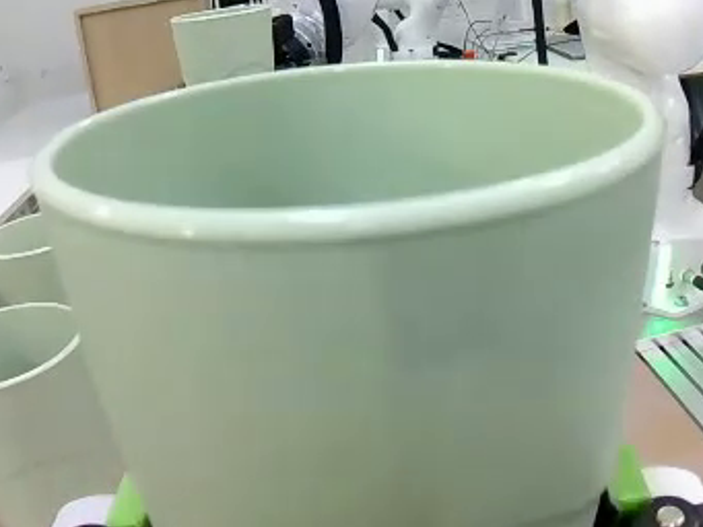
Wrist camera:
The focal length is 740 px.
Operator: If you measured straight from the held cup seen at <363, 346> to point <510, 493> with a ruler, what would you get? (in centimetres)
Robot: 2.8 centimetres.
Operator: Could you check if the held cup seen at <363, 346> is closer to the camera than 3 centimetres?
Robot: No.
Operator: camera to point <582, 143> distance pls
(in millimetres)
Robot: 104 millimetres.
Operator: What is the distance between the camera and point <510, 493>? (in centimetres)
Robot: 7.9 centimetres.
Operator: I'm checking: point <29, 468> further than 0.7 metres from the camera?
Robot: No.
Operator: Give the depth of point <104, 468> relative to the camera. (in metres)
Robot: 0.347 metres.
